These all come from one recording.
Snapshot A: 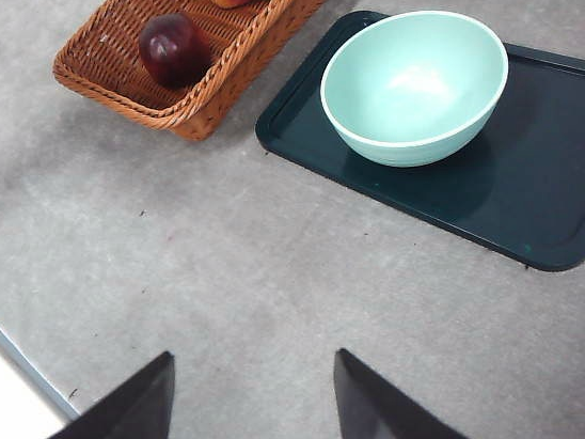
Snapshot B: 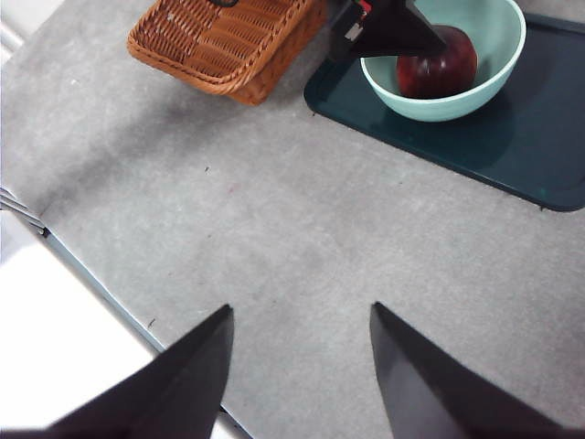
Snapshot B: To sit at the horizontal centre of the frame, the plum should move left.
